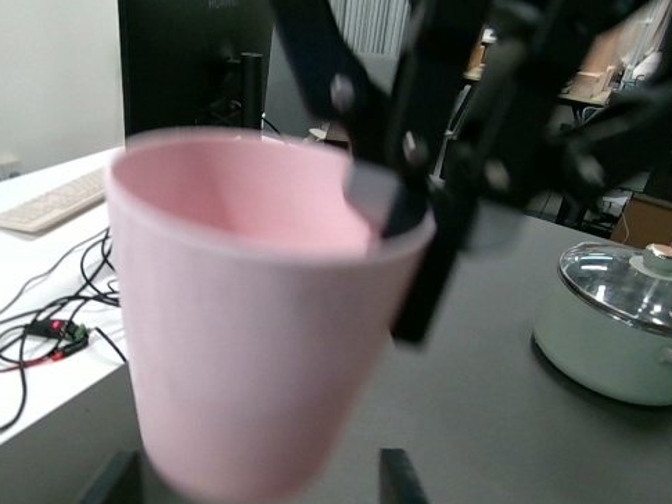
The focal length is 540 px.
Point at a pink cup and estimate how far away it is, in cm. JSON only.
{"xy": [261, 291], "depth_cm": 11.7}
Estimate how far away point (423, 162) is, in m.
0.152
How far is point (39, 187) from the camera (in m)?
1.213
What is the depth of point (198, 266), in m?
0.115
